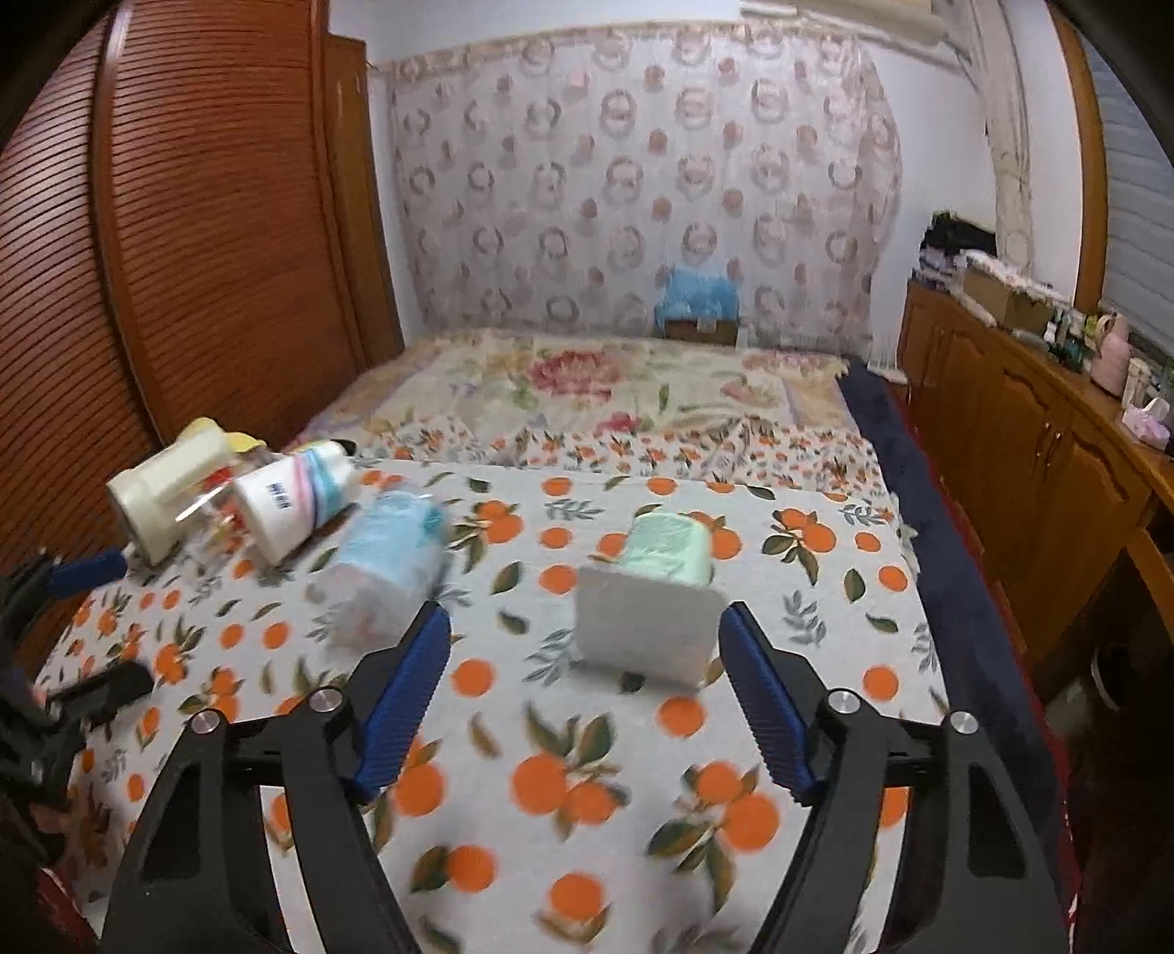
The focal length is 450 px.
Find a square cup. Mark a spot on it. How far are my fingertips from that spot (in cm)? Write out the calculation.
Where the fingertips would meet: at (589, 618), depth ~ 12.9 cm
Square cup: at (650, 613), depth ~ 18.1 cm
Forward = object depth - fingertip depth = 18.1 - 12.9 = 5.2 cm
Right of the fingertips ~ 2.6 cm
Down from the fingertips ~ 1.2 cm
Distance = sqrt(forward**2 + right**2 + down**2) = sqrt(5.2**2 + 2.6**2 + 1.2**2) = 5.9 cm
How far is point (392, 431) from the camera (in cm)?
89.7
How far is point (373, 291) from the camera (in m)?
1.523
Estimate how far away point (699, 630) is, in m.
0.176
